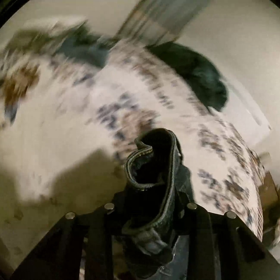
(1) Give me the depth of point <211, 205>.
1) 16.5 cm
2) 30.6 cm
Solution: 2
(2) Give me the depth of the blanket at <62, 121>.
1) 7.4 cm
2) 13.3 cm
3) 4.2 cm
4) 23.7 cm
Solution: 4
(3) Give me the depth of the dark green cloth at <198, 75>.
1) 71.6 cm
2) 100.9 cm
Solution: 2
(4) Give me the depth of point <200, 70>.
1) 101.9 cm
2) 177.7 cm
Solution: 1
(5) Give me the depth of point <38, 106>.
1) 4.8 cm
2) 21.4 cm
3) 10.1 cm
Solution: 2
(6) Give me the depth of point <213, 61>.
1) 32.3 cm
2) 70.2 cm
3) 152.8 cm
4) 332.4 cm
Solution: 3
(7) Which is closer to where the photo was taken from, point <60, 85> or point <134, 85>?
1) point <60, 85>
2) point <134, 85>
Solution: 1
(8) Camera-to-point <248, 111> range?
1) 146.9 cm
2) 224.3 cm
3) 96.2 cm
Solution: 1
